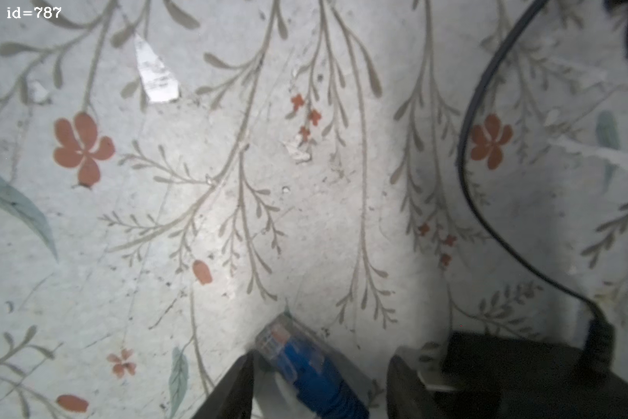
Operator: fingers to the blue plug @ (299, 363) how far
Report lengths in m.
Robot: 0.013 m.
